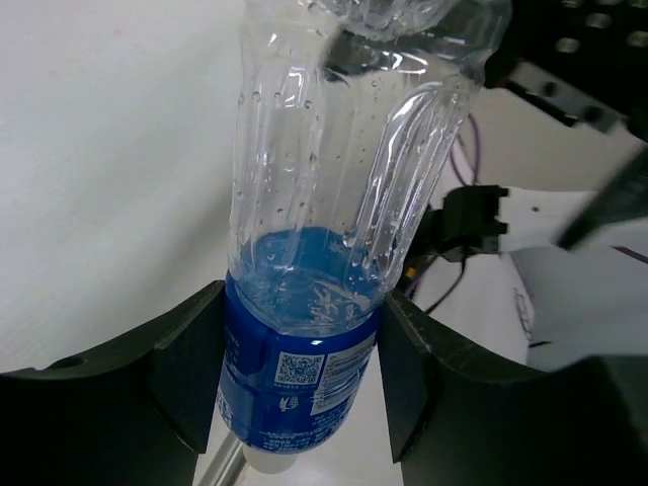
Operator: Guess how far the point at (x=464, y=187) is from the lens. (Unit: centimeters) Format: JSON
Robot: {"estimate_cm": 47.1}
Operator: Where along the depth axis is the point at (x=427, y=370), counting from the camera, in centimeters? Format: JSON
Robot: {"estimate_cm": 7.5}
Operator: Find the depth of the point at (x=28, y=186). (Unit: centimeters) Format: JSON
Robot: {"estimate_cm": 25.9}
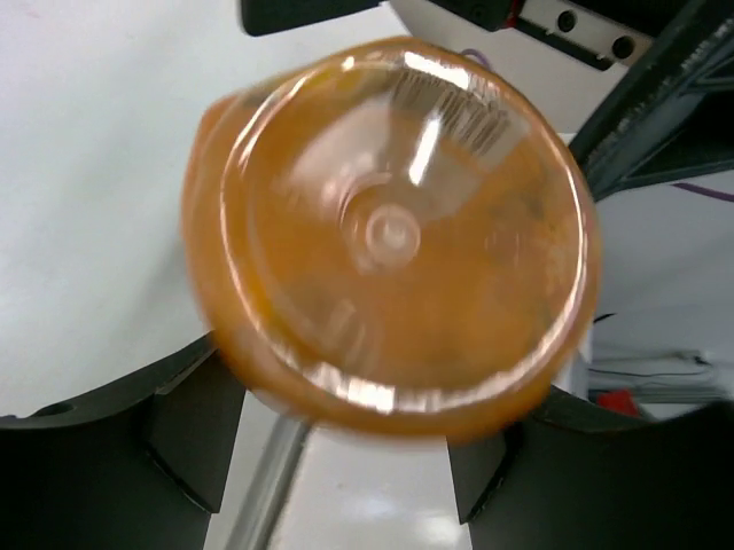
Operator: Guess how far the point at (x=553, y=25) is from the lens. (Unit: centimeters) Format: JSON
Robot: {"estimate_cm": 15.1}
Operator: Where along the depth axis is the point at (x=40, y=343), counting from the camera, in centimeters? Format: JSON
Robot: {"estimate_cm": 24.0}
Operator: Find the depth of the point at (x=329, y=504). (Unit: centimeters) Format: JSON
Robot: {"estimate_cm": 35.8}
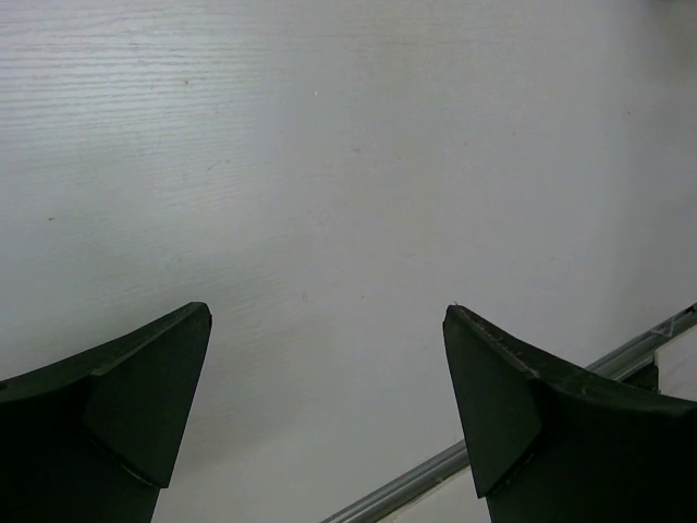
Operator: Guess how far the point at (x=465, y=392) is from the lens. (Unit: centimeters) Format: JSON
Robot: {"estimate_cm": 12.4}
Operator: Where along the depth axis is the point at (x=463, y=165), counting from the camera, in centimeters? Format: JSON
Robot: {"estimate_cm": 38.8}
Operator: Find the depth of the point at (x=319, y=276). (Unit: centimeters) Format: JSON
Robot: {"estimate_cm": 33.4}
